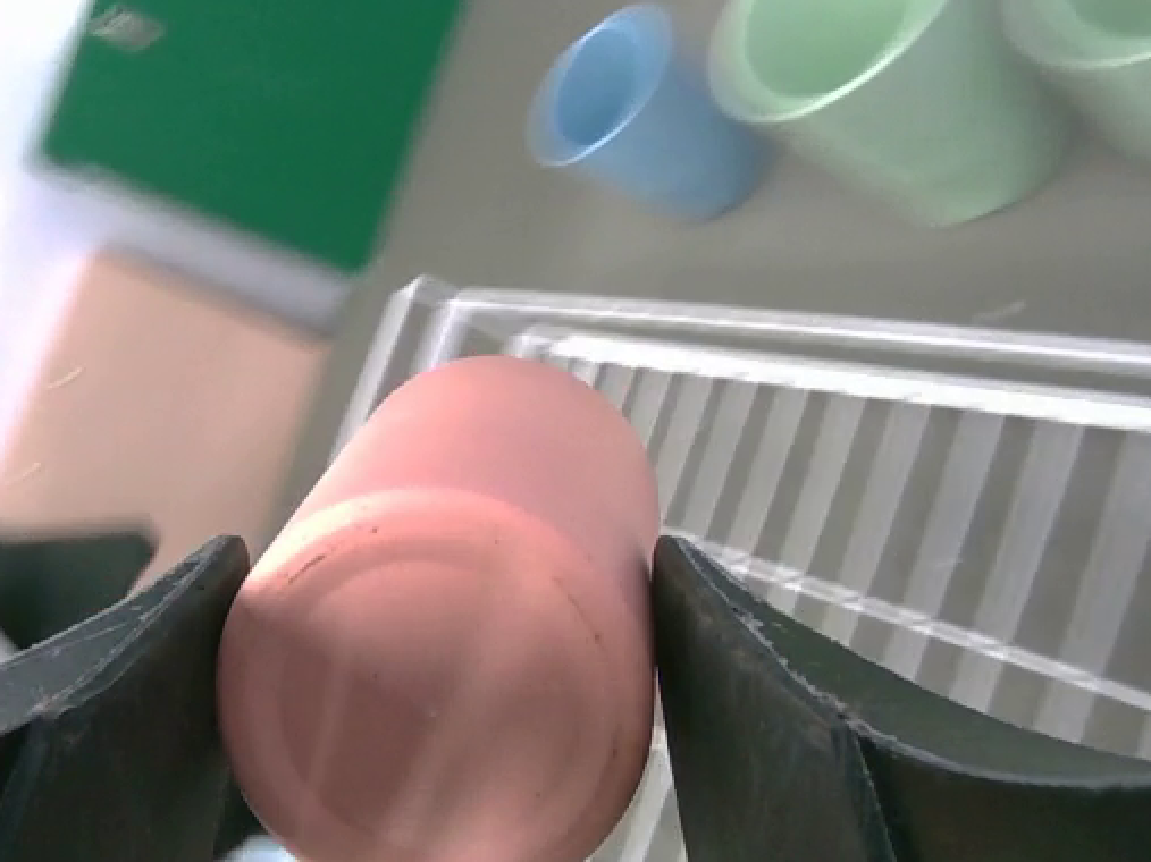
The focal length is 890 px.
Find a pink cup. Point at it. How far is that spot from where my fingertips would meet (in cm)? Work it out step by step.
Where the fingertips would meet: at (454, 554), depth ≈ 14.9 cm
Pink cup: at (473, 563), depth ≈ 11.5 cm
Forward = object depth - fingertip depth = 11.5 - 14.9 = -3.4 cm
Right of the fingertips ≈ 0.3 cm
Down from the fingertips ≈ -0.3 cm
Straight-line distance = sqrt(forward^2 + right^2 + down^2) = sqrt((-3.4)^2 + 0.3^2 + (-0.3)^2) = 3.4 cm
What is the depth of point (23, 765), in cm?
6.8
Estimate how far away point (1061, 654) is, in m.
0.317
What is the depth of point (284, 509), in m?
0.805
